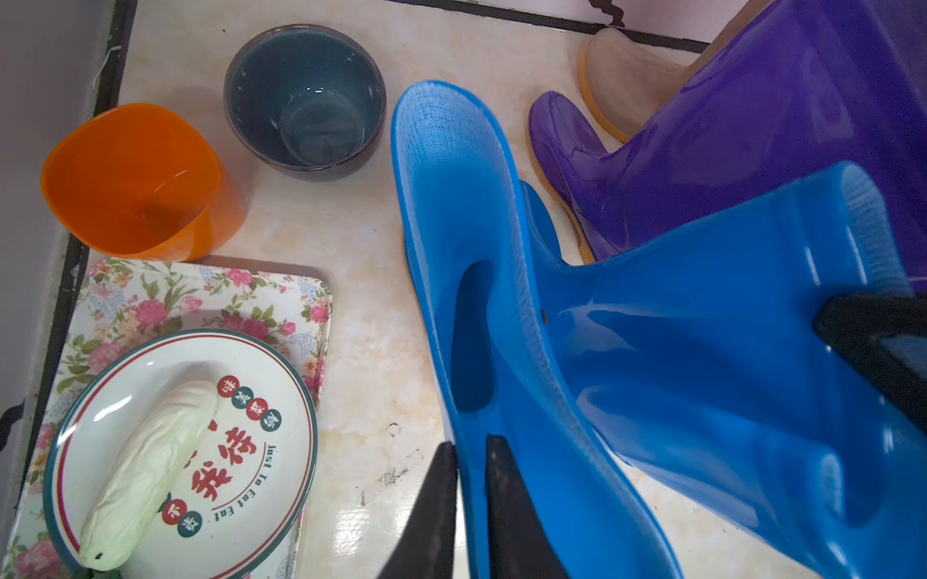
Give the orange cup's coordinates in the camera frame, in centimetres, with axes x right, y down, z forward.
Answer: (-30.8, -8.6, 29.6)
